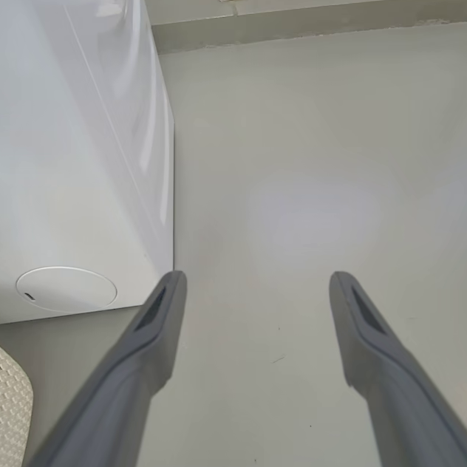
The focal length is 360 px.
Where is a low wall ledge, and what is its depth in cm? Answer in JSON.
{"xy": [364, 9], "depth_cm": 89.0}
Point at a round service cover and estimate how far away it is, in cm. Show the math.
Position in the image: (66, 287)
Edge pixels: (16, 282), (115, 297)
Apparent size = sqrt((115 - 16)^2 + (297 - 282)^2) = 100 px
True size ≈ 11.2 cm
Distance = focal length * true size / apparent size = 360 * 11.2 / 100 = 40.3 cm
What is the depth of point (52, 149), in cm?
27.4
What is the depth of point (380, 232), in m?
0.546
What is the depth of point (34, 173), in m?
0.288
